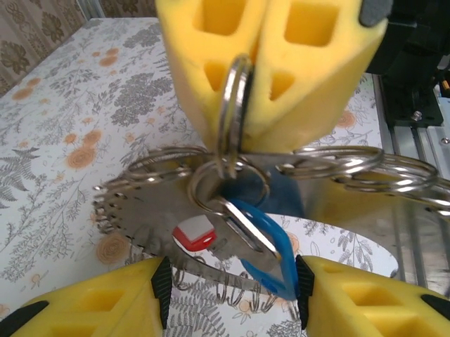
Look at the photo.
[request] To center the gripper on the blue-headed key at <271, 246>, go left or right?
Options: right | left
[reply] right
